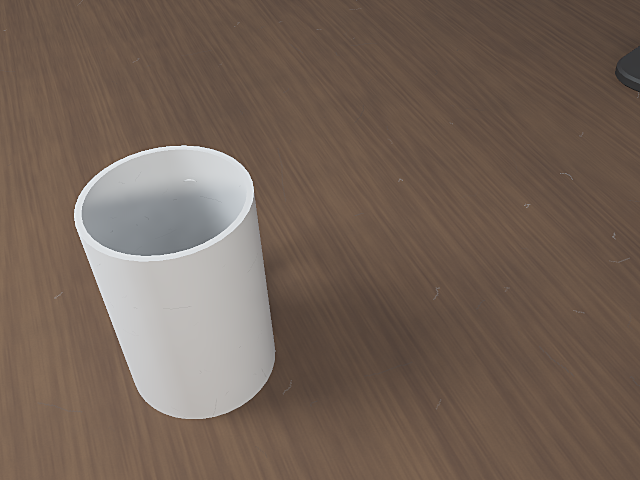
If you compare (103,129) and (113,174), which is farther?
(103,129)

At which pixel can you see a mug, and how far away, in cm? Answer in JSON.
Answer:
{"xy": [186, 297], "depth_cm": 28.6}

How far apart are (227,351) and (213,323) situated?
0.02 metres

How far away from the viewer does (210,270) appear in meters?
0.28

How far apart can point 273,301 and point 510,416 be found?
143 mm

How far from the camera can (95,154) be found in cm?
51.1

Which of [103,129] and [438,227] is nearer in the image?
[438,227]

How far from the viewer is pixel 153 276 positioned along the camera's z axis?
0.28m

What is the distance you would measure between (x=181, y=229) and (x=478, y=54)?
0.35 meters

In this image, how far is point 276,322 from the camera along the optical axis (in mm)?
389

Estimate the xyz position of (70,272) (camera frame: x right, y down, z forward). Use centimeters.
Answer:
(-15.1, 2.0, 42.4)

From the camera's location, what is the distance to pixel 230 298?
30.0 centimetres

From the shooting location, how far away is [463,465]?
32.2 cm

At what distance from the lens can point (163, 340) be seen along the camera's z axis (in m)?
0.30

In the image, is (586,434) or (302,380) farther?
(302,380)

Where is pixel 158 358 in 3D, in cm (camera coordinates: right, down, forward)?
(-7.2, 5.3, 31.4)

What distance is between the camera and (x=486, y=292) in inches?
15.71

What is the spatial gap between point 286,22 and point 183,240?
35.6 cm
